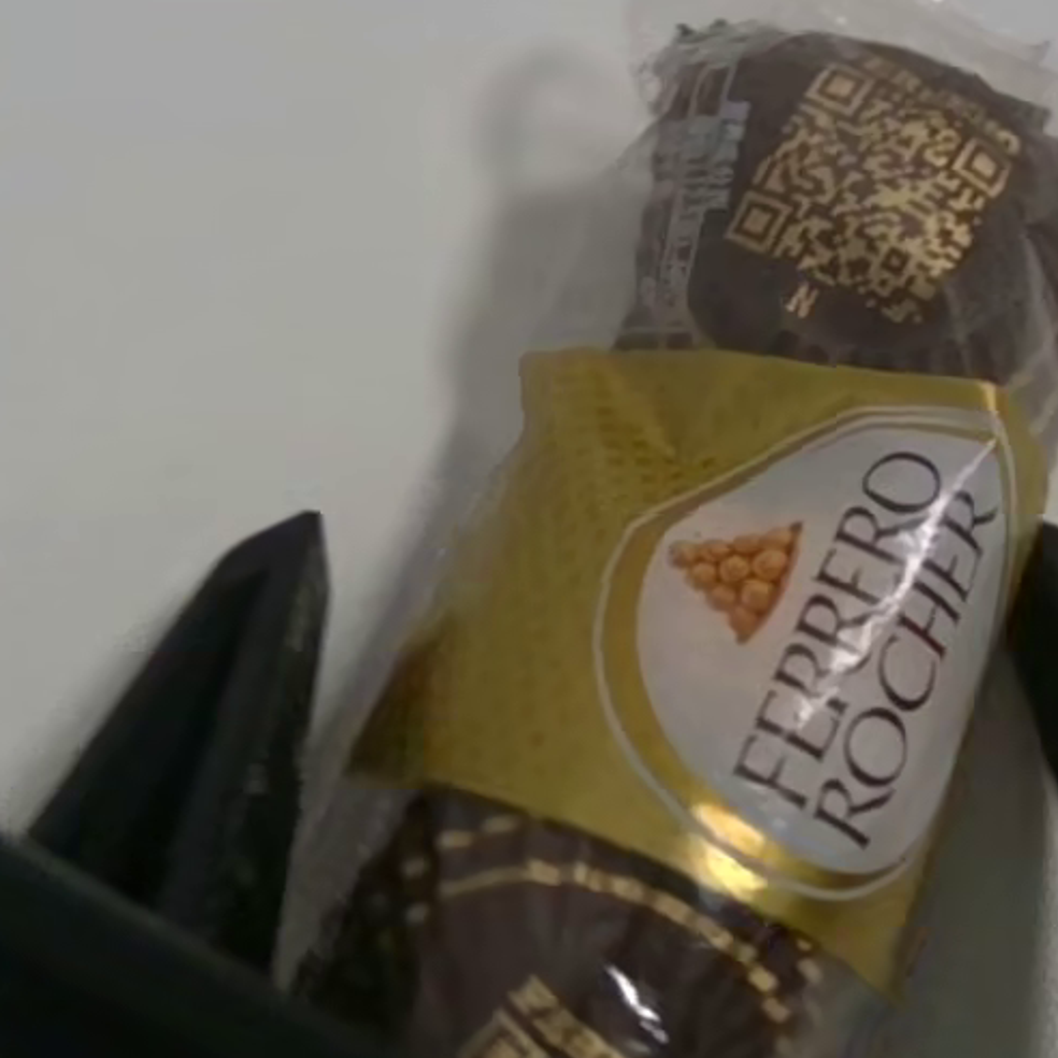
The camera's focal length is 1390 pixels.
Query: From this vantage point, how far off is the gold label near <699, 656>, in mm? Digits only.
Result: 94
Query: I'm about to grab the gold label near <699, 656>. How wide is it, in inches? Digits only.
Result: 1.5
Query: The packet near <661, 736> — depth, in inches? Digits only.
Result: 3.6
